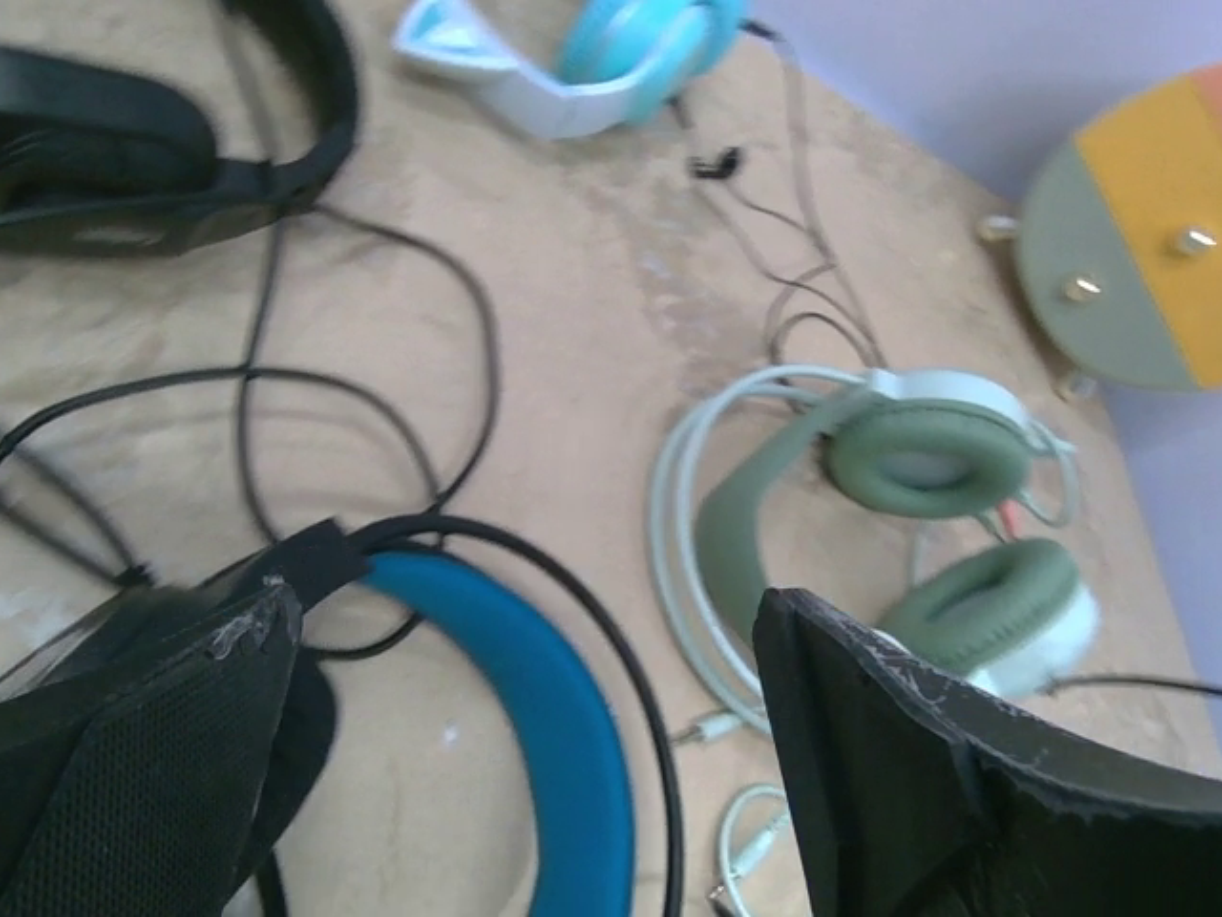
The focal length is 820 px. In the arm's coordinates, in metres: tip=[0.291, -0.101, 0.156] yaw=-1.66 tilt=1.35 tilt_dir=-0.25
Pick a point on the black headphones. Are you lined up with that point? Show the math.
Black headphones: pixel (42, 132)
Spot straight below the gripper: (291, 718)
Error right in the picture ≈ -0.105 m
Error up in the picture ≈ 0.122 m
Picture right, in the arm's axes = (cos(yaw), sin(yaw)) = (cos(-1.66), sin(-1.66)) = (-0.089, -0.996)
Picture up, in the arm's axes = (-sin(yaw), cos(yaw)) = (0.996, -0.089)
Move = error right × picture right + error up × picture up = -0.105 × (-0.089, -0.996) + 0.122 × (0.996, -0.089) = (0.131, 0.094) m
Goal = tip + move = (0.291, -0.101) + (0.131, 0.094) = (0.422, -0.007) m
Length of the move = √(0.131² + 0.094²) = 0.161 m
Lined up (within 0.02 m)? 0.161 ≥ 0.02, so no
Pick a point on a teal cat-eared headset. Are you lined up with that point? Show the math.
Teal cat-eared headset: pixel (644, 42)
Spot straight below the gripper: (291, 718)
Error right in the picture ≈ 0.095 m
Error up in the picture ≈ 0.317 m
Picture right, in the arm's axes = (cos(yaw), sin(yaw)) = (cos(-1.66), sin(-1.66)) = (-0.089, -0.996)
Picture up, in the arm's axes = (-sin(yaw), cos(yaw)) = (0.996, -0.089)
Move = error right × picture right + error up × picture up = 0.095 × (-0.089, -0.996) + 0.317 × (0.996, -0.089) = (0.307, -0.123) m
Goal = tip + move = (0.291, -0.101) + (0.307, -0.123) = (0.598, -0.224) m
Length of the move = √(0.307² + (-0.123)²) = 0.331 m
Lined up (within 0.02 m)? 0.331 ≥ 0.02, so no
